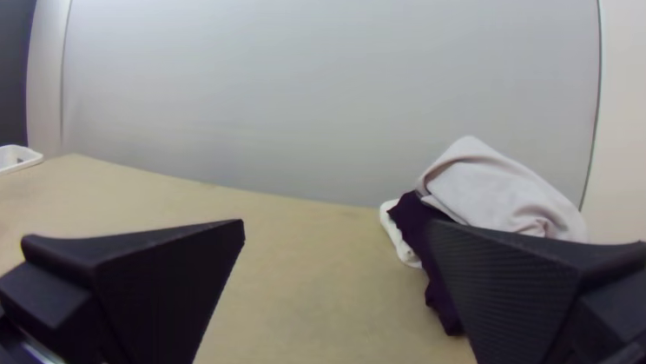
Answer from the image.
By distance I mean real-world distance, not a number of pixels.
- How distant is the point at (156, 15) from the point at (493, 318)?
- 0.974 m
- Need to know if the point at (493, 318) is further from the camera than the point at (483, 88).
- No
- What depth would a depth sensor at the camera report for the point at (483, 89)?
- 0.570 m
- Can you estimate how far the point at (483, 88) is from the point at (483, 89)?
- 0.004 m
